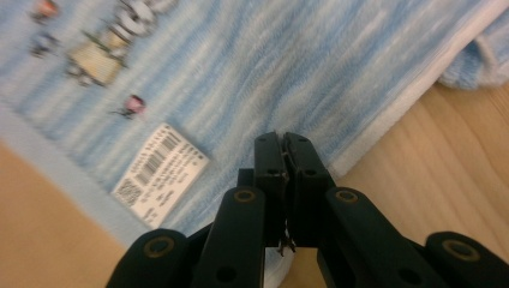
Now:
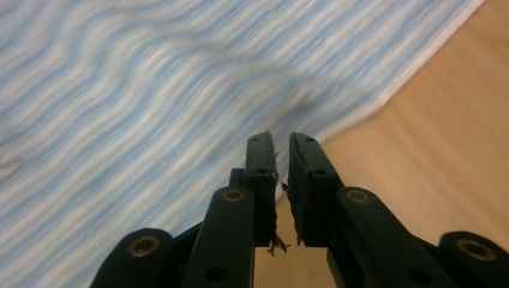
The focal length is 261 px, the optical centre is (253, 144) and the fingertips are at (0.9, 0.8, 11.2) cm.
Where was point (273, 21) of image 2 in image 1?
out of view
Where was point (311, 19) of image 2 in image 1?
out of view
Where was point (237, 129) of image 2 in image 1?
[241, 132]
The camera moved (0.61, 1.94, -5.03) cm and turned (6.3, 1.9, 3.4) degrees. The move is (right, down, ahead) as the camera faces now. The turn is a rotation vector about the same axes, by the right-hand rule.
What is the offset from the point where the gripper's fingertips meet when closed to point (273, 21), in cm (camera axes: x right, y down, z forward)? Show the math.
Same point in image 1: out of view, so can't triangulate
Estimated depth ~ 18.3 cm
Right of the camera = (x - centre x) * depth / focal length = (273 - 253) * 18.3 / 261 = 1.4 cm
Down from the camera = (y - centre y) * depth / focal length = (21 - 144) * 18.3 / 261 = -8.6 cm
Offset = (right, down, depth) - fingertips = (1.4, -8.6, 18.3) - (0.9, 0.8, 11.2) = (0.5, -9.4, 7.1) cm
Between the fingers? no
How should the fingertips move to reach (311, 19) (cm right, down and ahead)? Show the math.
Same point in image 1: out of view, so can't triangulate
Estimated depth ~ 18.7 cm
Right of the camera = (x - centre x) * depth / focal length = (311 - 253) * 18.7 / 261 = 4.2 cm
Down from the camera = (y - centre y) * depth / focal length = (19 - 144) * 18.7 / 261 = -9.0 cm
Offset = (right, down, depth) - fingertips = (4.2, -9.0, 18.7) - (0.9, 0.8, 11.2) = (3.3, -9.8, 7.5) cm
Between the fingers? no
